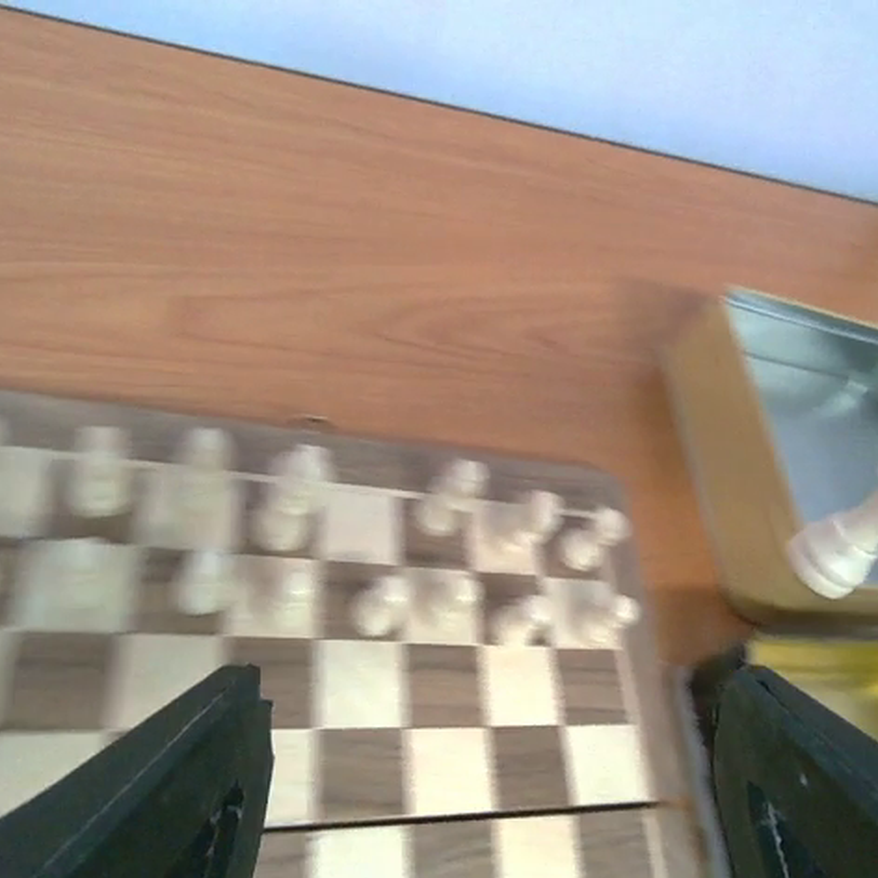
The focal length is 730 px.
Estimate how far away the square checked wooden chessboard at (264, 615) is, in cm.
25.9
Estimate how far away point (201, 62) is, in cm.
41.9
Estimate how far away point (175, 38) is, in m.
0.444
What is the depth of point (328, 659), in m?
0.249
